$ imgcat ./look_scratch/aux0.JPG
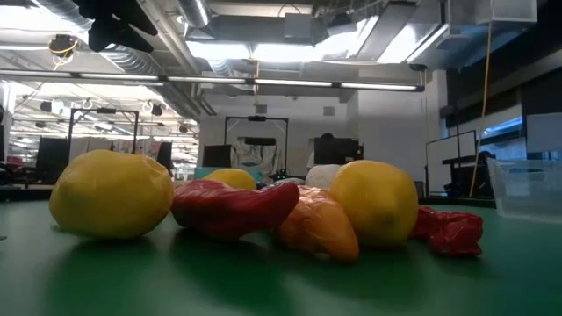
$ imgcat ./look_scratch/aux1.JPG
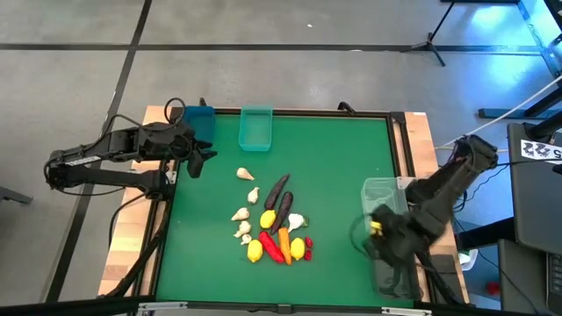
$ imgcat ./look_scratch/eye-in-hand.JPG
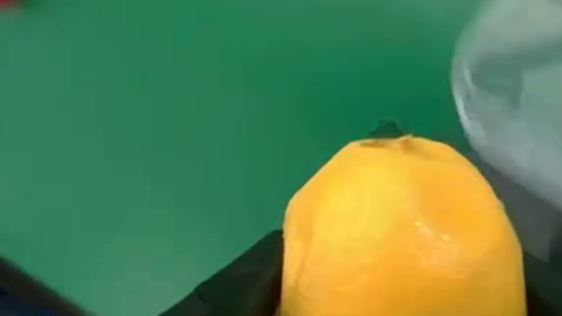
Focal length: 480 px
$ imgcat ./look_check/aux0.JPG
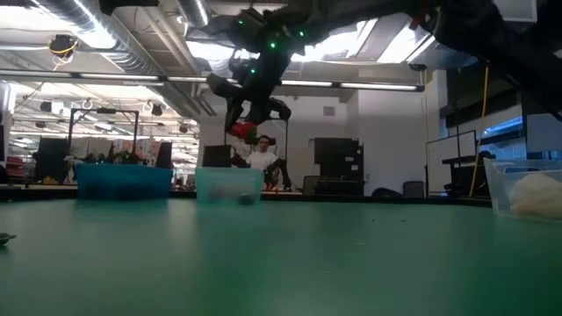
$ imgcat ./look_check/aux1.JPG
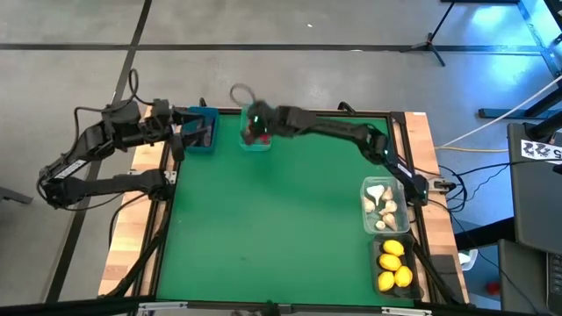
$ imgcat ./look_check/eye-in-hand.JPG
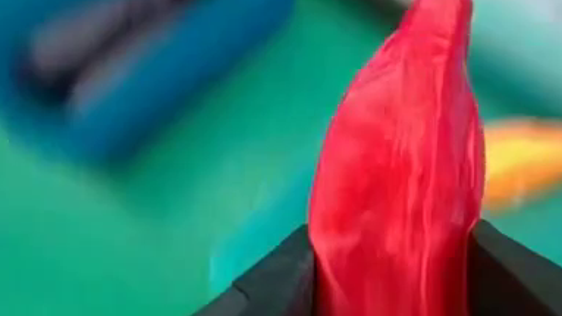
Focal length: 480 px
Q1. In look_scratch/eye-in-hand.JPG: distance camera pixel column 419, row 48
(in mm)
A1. 218

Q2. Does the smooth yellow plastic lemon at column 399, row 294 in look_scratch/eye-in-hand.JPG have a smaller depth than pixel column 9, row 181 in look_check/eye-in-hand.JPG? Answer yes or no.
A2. yes

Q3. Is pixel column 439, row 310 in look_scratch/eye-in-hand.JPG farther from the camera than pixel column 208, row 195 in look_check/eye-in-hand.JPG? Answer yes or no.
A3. no

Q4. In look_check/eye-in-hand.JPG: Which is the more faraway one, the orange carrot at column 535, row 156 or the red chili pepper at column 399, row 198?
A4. orange carrot

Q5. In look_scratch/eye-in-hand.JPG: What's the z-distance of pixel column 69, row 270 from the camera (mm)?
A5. 300

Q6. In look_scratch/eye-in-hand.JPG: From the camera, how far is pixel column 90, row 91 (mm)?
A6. 265

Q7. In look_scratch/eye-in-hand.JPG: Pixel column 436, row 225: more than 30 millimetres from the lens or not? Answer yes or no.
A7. yes

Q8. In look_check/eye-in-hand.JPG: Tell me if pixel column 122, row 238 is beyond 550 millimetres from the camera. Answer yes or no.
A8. no

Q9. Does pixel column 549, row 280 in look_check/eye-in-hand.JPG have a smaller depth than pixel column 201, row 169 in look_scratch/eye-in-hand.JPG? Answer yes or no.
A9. yes

